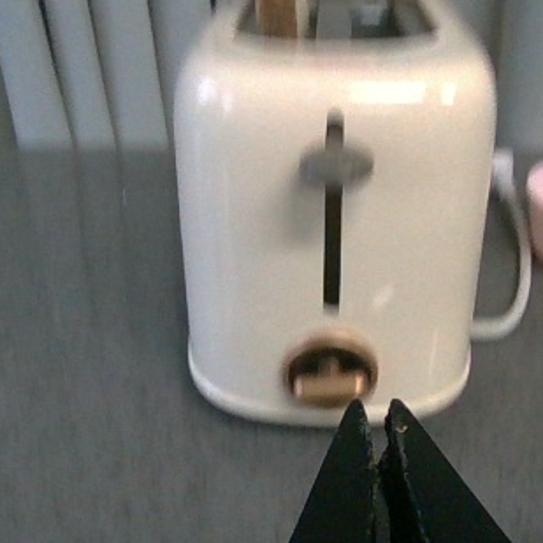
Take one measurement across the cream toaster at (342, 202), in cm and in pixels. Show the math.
Real size ≈ 12.0 cm
Opposite edges: (180, 202), (485, 202)
Size in pixels = 485 - 180 = 305 px
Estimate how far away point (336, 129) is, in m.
0.243
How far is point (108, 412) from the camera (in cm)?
33.4
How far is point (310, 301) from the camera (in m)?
0.275
